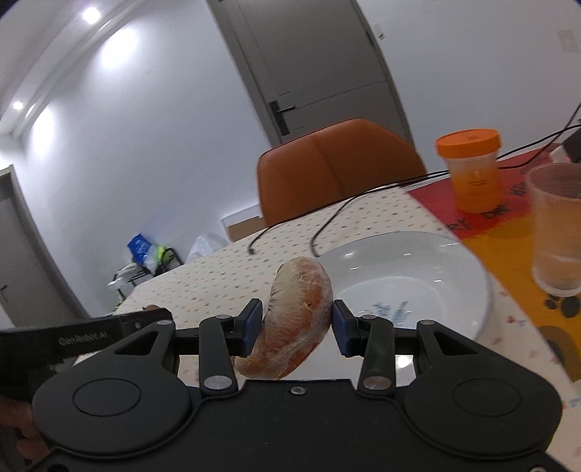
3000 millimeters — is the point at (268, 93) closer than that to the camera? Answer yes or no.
Yes.
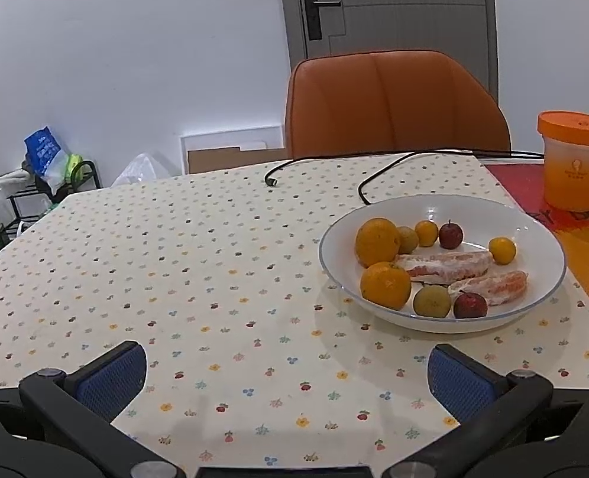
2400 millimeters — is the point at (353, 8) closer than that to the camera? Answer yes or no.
Yes.
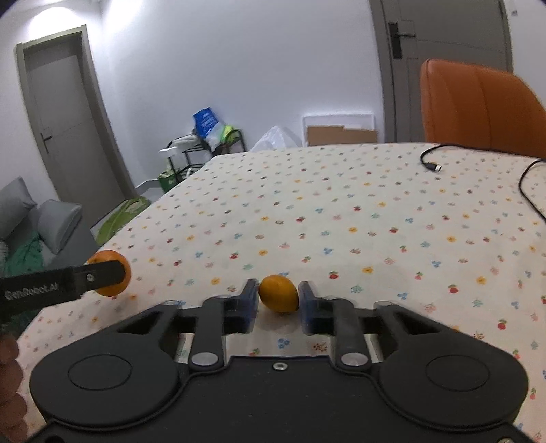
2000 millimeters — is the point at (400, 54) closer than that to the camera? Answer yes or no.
Yes.
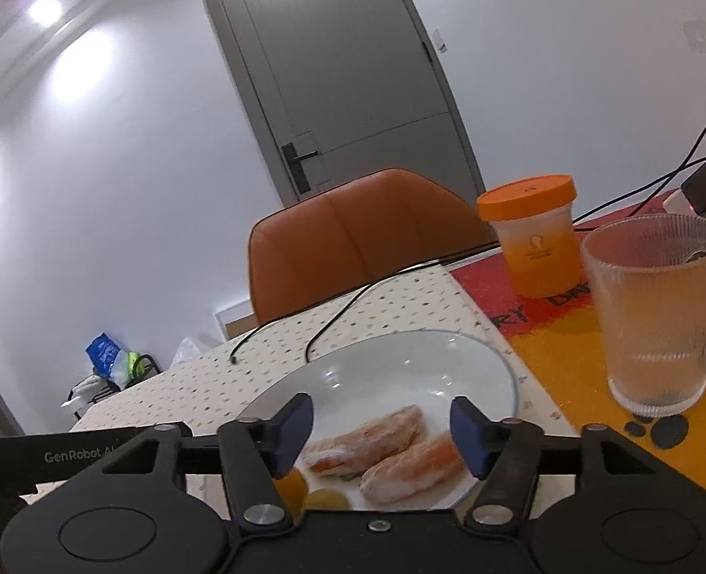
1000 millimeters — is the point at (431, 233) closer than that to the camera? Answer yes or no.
Yes.
